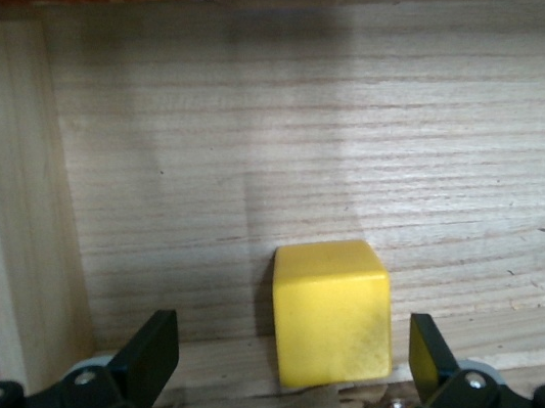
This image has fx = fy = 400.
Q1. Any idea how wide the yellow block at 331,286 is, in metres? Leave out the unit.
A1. 0.048

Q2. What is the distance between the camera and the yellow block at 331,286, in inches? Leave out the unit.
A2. 6.5

